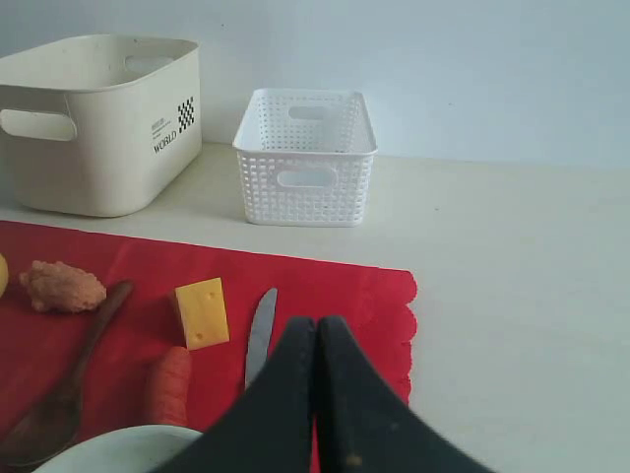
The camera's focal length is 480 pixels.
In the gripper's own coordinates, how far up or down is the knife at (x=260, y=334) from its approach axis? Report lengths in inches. 5.5 inches down
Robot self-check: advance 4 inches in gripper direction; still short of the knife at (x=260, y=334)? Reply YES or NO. YES
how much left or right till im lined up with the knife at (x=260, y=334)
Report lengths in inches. 1.6 inches left
